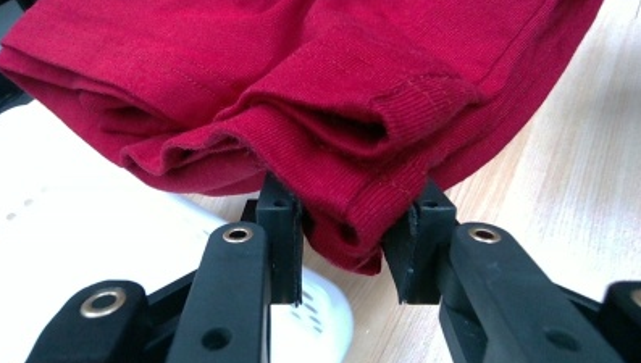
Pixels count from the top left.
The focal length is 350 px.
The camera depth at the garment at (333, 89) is 79 millimeters.
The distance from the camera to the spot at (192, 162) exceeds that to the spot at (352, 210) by 22 millimeters.
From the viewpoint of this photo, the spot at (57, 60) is 125 millimeters away.
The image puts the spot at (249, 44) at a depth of 120 millimeters.
